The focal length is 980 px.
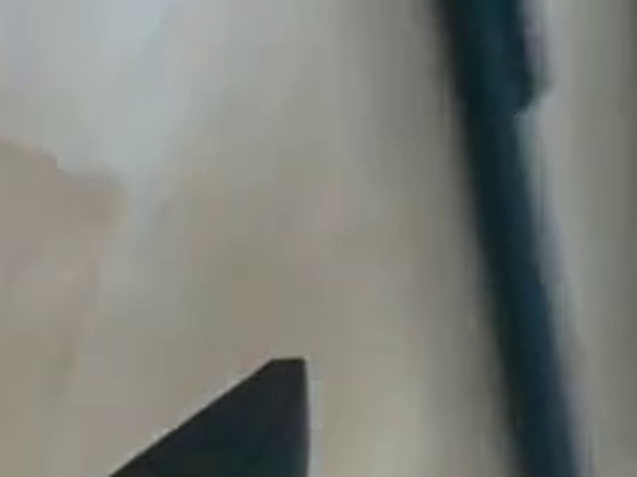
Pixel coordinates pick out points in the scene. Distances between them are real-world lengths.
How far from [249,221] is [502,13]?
0.141 ft

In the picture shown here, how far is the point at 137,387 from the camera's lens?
0.425 feet

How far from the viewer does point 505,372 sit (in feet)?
0.433

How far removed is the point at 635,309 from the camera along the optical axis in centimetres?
13.4

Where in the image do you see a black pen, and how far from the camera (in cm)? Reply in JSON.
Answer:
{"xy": [517, 309], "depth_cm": 12.9}

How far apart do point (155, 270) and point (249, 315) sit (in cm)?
1.3

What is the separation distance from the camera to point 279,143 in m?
0.130

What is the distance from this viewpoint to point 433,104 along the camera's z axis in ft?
0.429

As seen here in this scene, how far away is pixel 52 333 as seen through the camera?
0.129m

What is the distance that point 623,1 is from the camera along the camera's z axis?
0.132 m

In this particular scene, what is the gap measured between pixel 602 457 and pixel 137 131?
77 mm

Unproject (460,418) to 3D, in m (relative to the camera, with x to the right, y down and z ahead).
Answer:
(0.020, 0.024, 0.133)

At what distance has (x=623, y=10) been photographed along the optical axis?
0.132m

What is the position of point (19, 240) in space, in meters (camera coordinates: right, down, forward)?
(-0.037, 0.000, 0.128)

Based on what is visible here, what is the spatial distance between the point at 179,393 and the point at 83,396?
12mm
